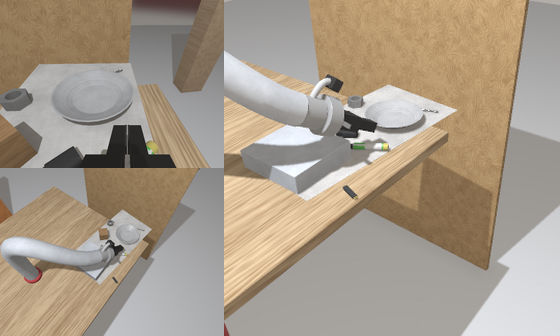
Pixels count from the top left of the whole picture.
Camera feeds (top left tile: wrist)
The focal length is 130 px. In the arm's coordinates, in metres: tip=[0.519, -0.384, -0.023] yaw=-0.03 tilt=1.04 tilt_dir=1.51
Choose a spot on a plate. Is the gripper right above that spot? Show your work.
Plate: pixel (92, 96)
Where the gripper would land if lowered vertically: (125, 156)
Gap right in the picture ≈ -0.068 m
Gap up in the picture ≈ 0.118 m
Picture right, in the arm's axes = (cos(yaw), sin(yaw)) = (cos(-0.03), sin(-0.03)) = (1.000, -0.030)
Picture up, in the arm's axes = (-sin(yaw), cos(yaw)) = (0.030, 1.000)
Move = gap right * picture right + gap up * picture up = -0.068 * (1.000, -0.030) + 0.118 * (0.030, 1.000) = (-0.064, 0.120) m
Goal = tip + move = (0.519, -0.384) + (-0.064, 0.120) = (0.455, -0.264) m
Distance to move = sqrt((-0.064)^2 + 0.120^2) = 0.136 m
Lined up (within 0.02 m)? 0.136 >= 0.02, so no
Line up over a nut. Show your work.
Nut: pixel (16, 102)
Where the gripper would land if lowered vertically: (125, 156)
Gap right in the picture ≈ -0.185 m
Gap up in the picture ≈ 0.079 m
Picture right, in the arm's axes = (cos(yaw), sin(yaw)) = (cos(-0.03), sin(-0.03)) = (1.000, -0.030)
Picture up, in the arm's axes = (-sin(yaw), cos(yaw)) = (0.030, 1.000)
Move = gap right * picture right + gap up * picture up = -0.185 * (1.000, -0.030) + 0.079 * (0.030, 1.000) = (-0.183, 0.085) m
Goal = tip + move = (0.519, -0.384) + (-0.183, 0.085) = (0.336, -0.299) m
Distance to move = sqrt((-0.183)^2 + 0.085^2) = 0.202 m
Lined up already (within 0.02 m)? 0.202 >= 0.02, so no
